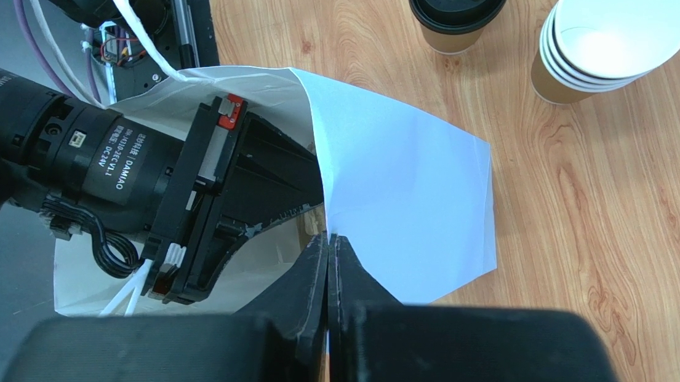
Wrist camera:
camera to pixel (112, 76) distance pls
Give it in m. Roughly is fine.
0.53
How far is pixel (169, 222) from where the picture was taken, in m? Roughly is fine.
0.16
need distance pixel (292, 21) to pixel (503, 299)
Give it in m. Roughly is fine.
0.40
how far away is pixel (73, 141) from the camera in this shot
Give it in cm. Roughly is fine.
16
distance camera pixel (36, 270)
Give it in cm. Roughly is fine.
55
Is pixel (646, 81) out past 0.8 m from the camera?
no
